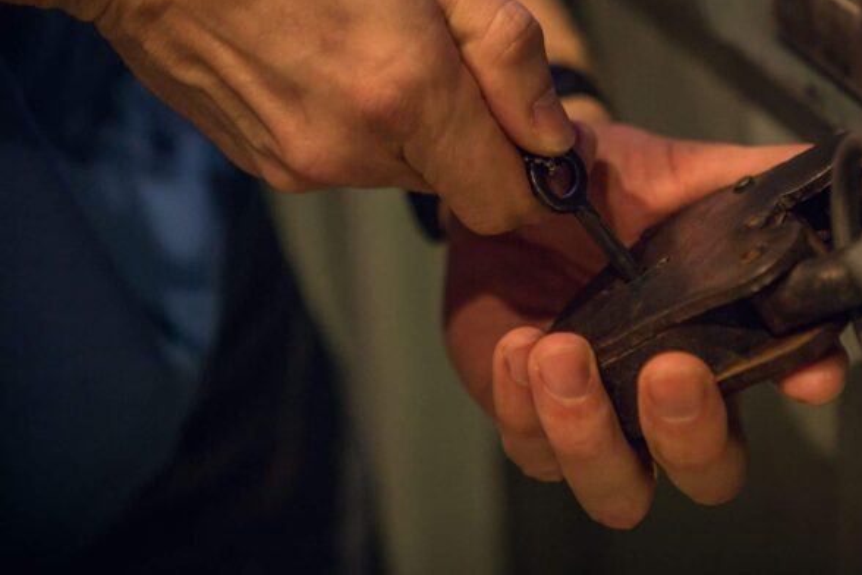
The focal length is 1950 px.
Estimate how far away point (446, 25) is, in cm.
54.6
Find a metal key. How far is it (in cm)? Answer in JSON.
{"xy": [578, 206], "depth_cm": 56.1}
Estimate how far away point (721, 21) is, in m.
0.723
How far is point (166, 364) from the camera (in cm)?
68.5
